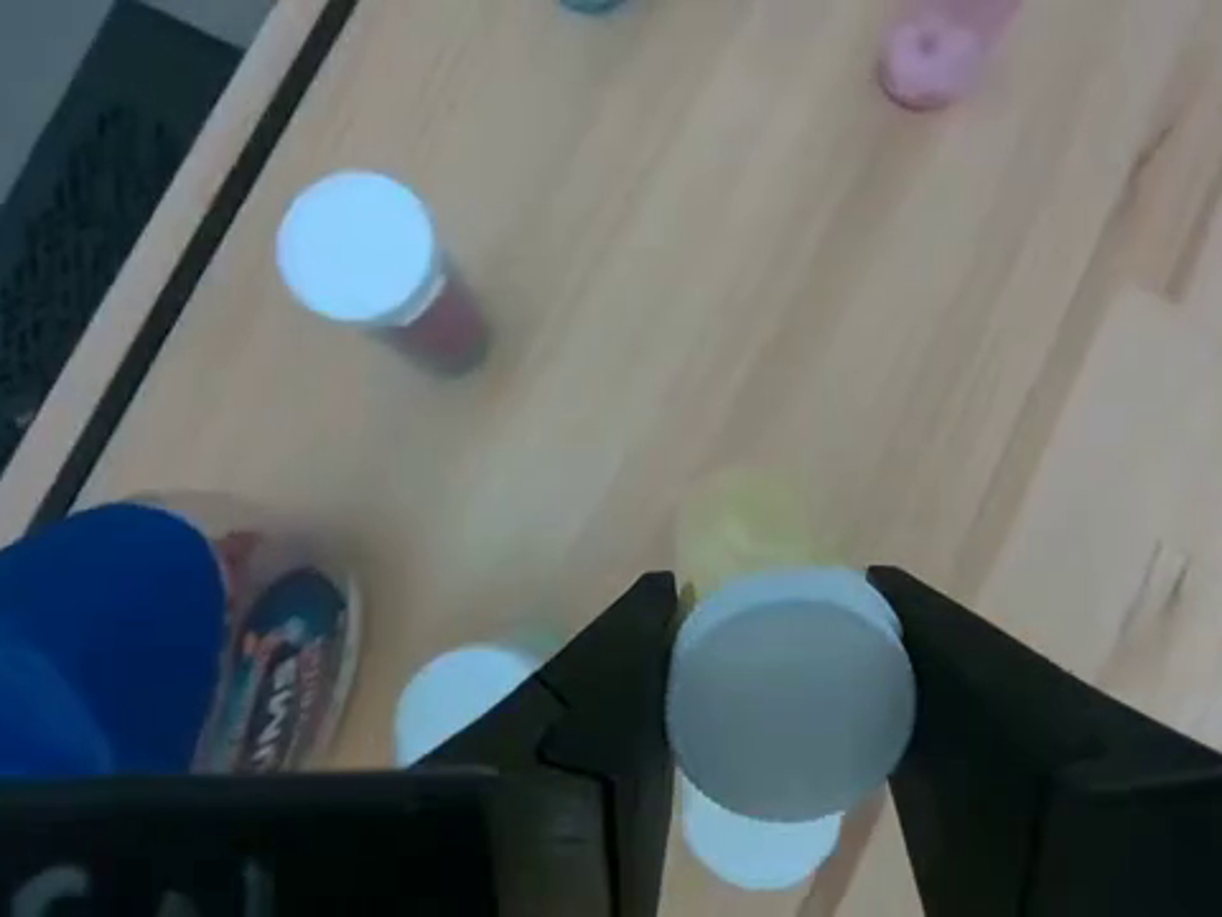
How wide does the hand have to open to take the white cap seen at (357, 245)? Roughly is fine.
26 millimeters
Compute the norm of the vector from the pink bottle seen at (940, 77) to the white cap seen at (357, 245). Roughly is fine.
148 millimeters
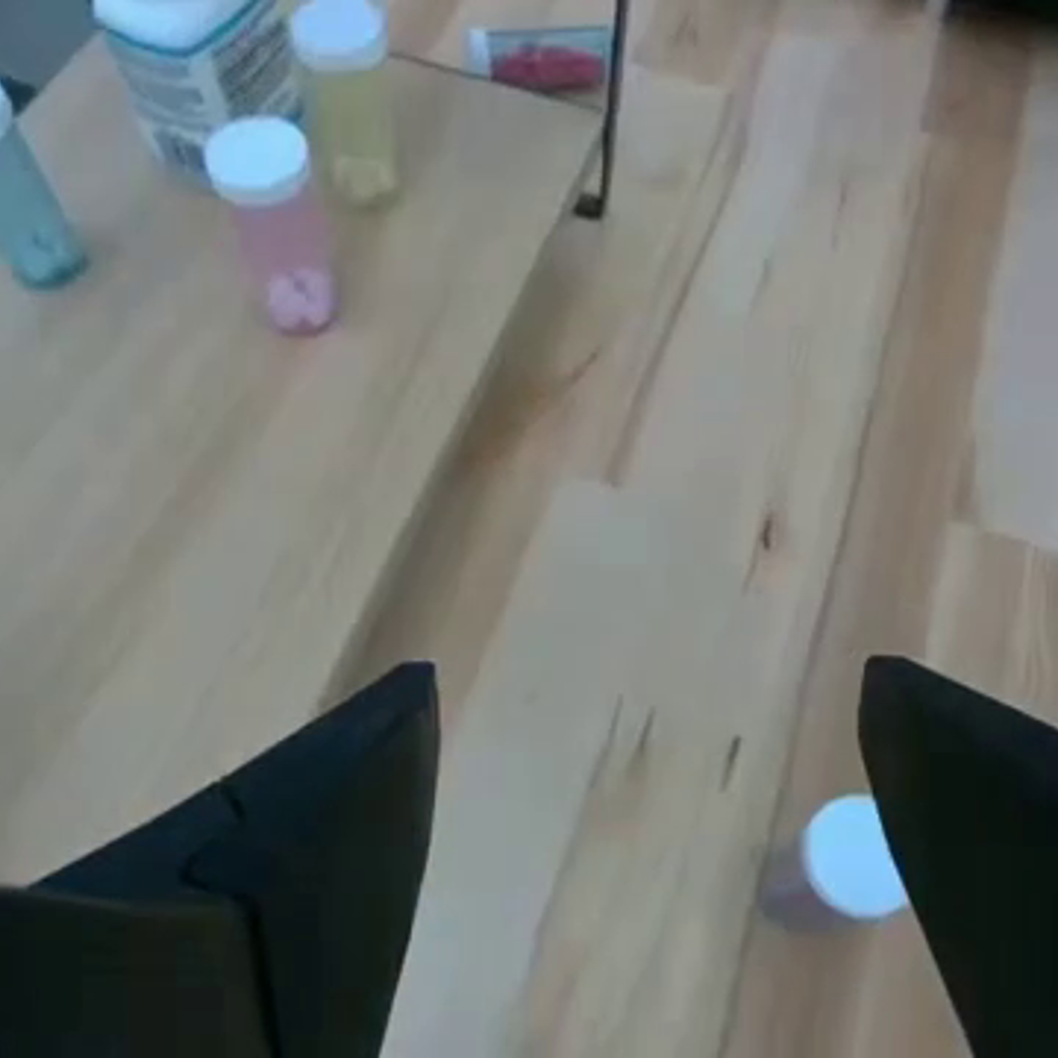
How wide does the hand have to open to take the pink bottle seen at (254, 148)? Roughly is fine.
22 millimeters
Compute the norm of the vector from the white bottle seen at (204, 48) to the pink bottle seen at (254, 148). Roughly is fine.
60 millimeters
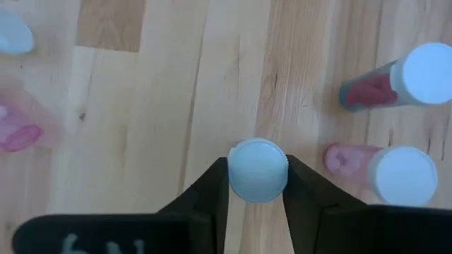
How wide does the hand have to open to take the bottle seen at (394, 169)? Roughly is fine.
22 millimeters
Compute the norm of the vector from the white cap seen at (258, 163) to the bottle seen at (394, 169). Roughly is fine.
58 millimeters
